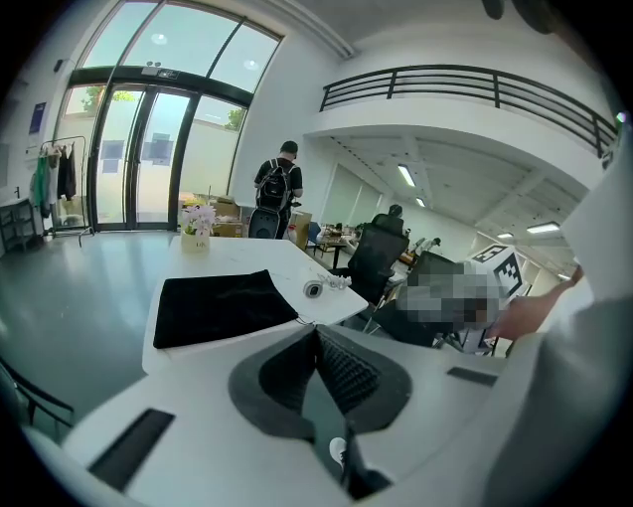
Operator: Need the farther of the bag seen at (218, 304) and the surface at (423, 338) from the camera.
Robot: The surface at (423, 338)
Operator: Need the farther of the surface at (273, 212) and the surface at (274, 138) from the camera.
Robot: The surface at (274, 138)
Operator: What depth does the camera see the surface at (239, 158) at in m?
Robot: About 2.22 m
Operator: Can you tell how far the surface at (247, 222) is from the camera in m?
Robot: About 2.24 m
Operator: Is it the surface at (430, 213) or the surface at (347, 321) that's farther from the camera?
Robot: The surface at (430, 213)
